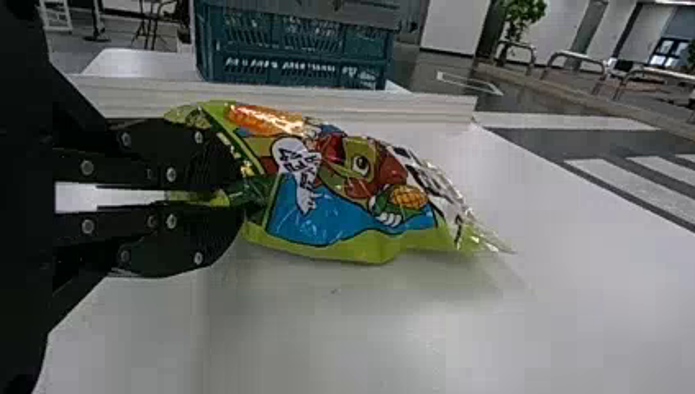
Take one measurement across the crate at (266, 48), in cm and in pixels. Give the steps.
True size ~ 31.1 cm
Opposite edges: (195, 39), (390, 50)
Size in pixels = sqrt((390 - 195)**2 + (50 - 39)**2) = 195 px
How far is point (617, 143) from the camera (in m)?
3.951
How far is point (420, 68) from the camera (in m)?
7.158
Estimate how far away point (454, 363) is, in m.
0.181
